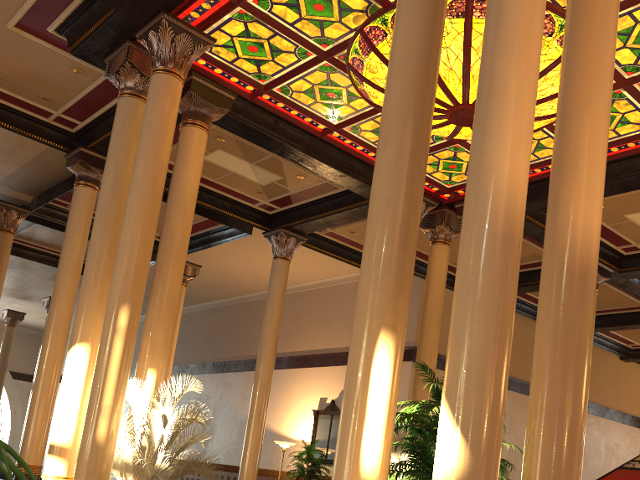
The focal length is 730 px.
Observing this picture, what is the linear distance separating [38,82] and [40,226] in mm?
7287

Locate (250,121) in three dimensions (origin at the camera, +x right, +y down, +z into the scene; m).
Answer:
(-0.98, -1.61, 10.60)

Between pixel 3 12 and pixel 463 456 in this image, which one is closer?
pixel 463 456

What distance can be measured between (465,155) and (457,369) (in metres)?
7.66

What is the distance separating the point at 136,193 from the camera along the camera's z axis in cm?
804

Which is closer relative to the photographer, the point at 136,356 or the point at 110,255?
the point at 110,255

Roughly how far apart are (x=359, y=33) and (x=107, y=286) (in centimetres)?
395

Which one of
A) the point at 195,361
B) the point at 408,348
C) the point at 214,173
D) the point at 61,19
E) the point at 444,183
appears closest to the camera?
the point at 61,19

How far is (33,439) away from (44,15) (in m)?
5.84

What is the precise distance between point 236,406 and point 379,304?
16700 mm

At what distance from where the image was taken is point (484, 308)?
152 inches

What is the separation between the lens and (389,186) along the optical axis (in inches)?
188

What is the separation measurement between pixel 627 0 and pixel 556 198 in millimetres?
3759

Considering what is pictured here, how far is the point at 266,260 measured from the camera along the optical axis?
1815 cm

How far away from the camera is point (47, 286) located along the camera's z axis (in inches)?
952

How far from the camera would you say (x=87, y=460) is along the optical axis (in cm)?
713

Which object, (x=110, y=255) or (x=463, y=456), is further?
(x=110, y=255)

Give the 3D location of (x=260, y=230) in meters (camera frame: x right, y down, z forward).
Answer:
(-1.27, -0.17, 16.07)

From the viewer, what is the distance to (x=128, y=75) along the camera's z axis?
29.9ft

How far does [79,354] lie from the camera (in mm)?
8106

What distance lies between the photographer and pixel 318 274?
18635mm

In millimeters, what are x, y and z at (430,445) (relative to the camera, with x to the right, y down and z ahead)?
(761, 1377, 4755)

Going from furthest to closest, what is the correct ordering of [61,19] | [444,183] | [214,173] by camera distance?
[214,173] > [444,183] > [61,19]
